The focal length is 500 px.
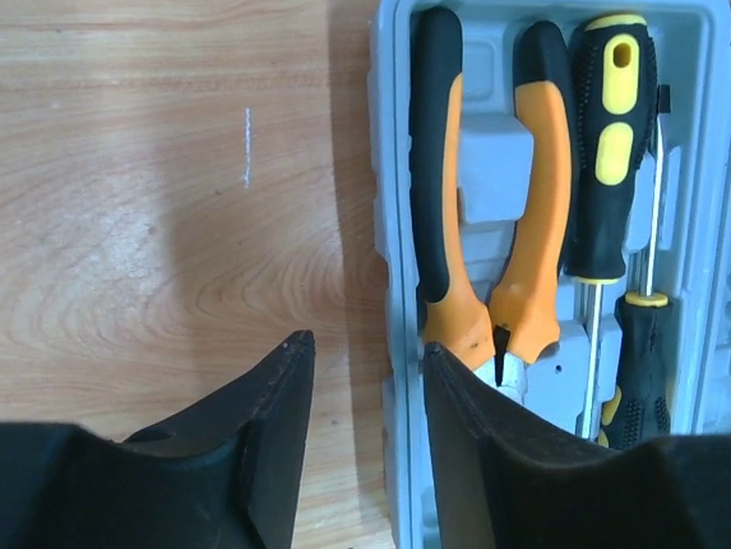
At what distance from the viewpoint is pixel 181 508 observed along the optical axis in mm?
52

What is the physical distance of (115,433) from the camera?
155mm

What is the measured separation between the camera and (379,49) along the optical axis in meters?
0.133

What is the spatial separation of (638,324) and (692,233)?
1.51 inches

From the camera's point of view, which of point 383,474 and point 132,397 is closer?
point 132,397

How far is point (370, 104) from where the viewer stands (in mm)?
148

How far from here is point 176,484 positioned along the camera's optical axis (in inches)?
1.85

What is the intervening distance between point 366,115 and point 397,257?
47mm

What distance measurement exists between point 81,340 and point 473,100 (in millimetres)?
140

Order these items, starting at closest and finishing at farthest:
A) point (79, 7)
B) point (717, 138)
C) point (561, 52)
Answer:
1. point (79, 7)
2. point (561, 52)
3. point (717, 138)

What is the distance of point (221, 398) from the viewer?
0.094 metres

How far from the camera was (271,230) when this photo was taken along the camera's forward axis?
0.156m

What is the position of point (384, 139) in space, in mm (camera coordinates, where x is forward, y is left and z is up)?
(139, -5, 37)

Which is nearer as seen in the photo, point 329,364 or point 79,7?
point 79,7

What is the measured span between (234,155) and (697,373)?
0.630ft

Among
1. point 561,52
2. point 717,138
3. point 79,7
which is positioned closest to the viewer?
point 79,7

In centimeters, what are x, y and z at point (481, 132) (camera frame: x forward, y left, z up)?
(15.1, -3.5, 4.3)

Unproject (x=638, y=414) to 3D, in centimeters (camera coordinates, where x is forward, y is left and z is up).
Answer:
(18.6, -10.4, -5.3)

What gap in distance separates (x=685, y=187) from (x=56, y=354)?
0.697 ft

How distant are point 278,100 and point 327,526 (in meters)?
0.152

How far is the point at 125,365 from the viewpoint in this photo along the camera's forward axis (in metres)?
0.152

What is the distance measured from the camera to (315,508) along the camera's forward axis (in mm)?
182
